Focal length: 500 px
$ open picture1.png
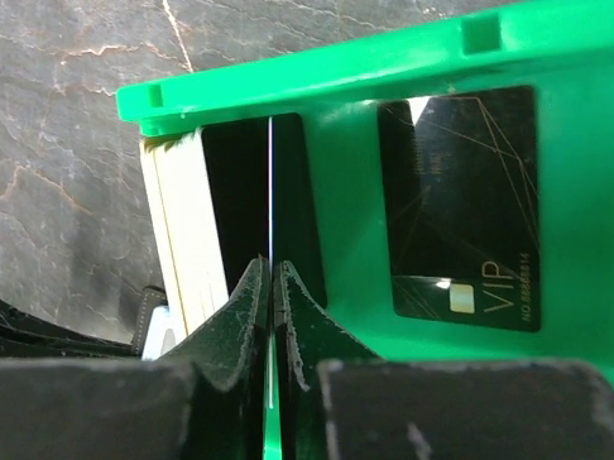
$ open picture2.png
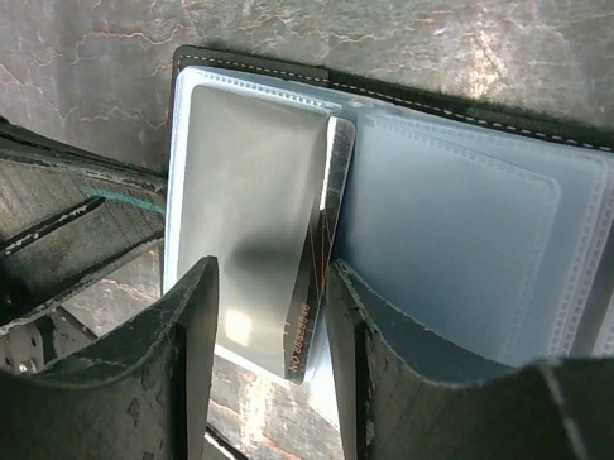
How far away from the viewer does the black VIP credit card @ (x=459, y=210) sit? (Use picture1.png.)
7.1 inches
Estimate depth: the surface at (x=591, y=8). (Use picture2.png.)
4.1 inches
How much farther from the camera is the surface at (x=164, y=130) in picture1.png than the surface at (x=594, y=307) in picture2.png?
2.0 inches
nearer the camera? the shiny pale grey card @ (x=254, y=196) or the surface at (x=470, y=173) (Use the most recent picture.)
the surface at (x=470, y=173)
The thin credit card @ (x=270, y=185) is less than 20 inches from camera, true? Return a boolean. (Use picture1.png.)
true
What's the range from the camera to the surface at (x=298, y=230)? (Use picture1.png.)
7.9 inches
